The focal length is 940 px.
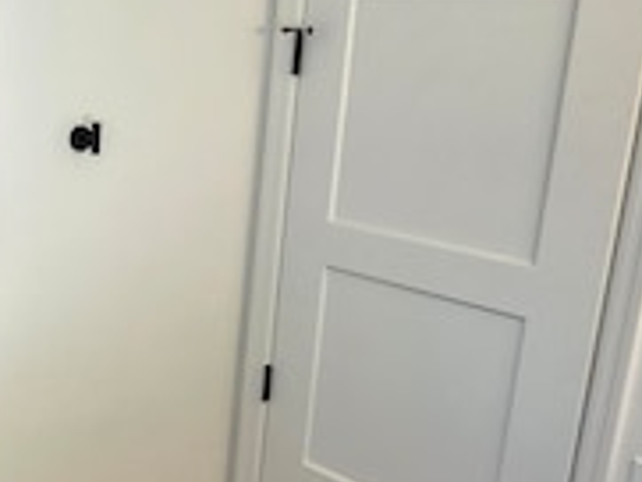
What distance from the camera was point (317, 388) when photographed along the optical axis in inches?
81.1

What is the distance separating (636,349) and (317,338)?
2.10 ft

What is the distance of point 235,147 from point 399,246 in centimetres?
42

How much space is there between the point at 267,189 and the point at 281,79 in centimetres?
23

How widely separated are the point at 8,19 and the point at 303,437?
110cm

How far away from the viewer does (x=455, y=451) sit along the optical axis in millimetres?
1873

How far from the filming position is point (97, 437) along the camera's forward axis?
1.88 meters

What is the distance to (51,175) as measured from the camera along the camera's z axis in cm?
165

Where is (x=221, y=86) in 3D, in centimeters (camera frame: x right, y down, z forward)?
(-22, -32, 195)

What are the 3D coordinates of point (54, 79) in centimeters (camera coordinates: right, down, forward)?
(-48, -29, 162)

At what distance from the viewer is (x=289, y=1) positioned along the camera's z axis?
197cm

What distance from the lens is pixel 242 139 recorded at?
2.04 metres

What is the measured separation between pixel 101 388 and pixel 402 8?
0.94m

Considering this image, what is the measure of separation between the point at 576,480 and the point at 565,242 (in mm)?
417

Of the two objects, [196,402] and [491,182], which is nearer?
[491,182]

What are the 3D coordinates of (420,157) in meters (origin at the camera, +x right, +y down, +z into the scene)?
(0.17, -0.15, 1.85)

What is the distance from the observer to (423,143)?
1843 millimetres

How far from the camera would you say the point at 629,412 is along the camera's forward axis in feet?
5.55

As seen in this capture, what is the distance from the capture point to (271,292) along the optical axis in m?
2.10

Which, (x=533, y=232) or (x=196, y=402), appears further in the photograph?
(x=196, y=402)
